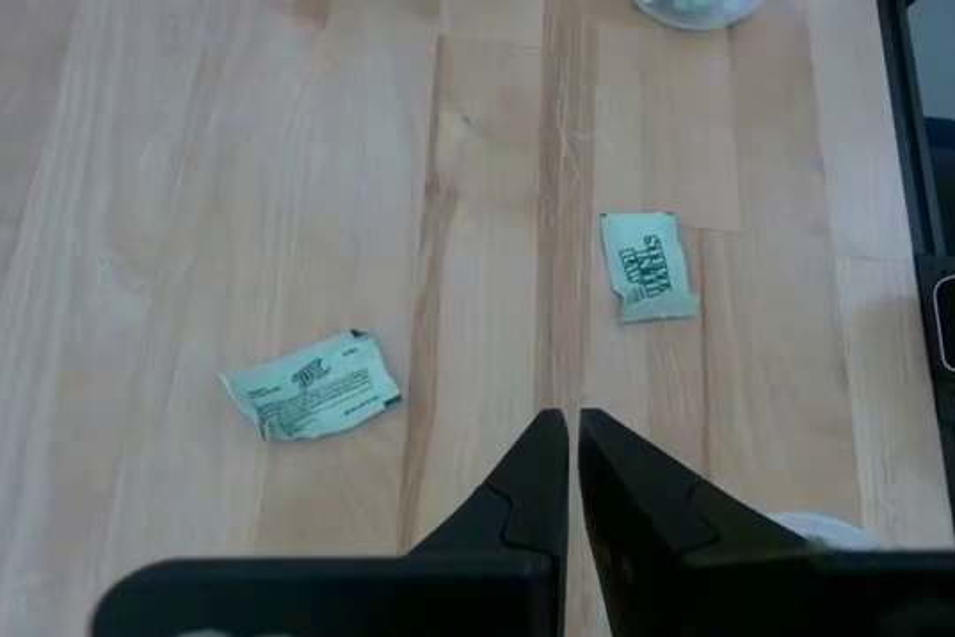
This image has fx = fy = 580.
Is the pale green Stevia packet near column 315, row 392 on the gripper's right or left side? Left.
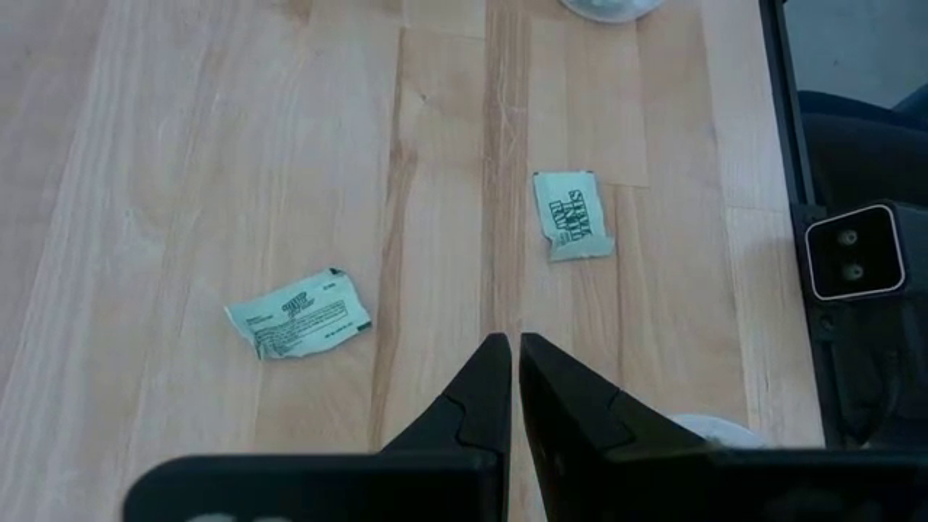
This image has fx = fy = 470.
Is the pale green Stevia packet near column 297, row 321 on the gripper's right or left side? Left.
